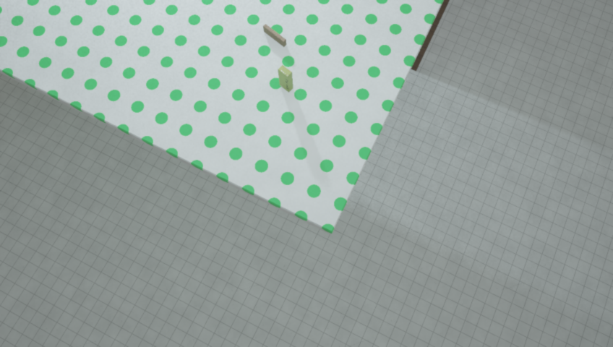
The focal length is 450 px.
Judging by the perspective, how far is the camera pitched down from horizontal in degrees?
74
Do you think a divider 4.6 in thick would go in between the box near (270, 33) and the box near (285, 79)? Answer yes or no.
no
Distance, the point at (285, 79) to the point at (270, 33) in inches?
4.8
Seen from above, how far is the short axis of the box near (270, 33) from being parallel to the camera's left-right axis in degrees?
49
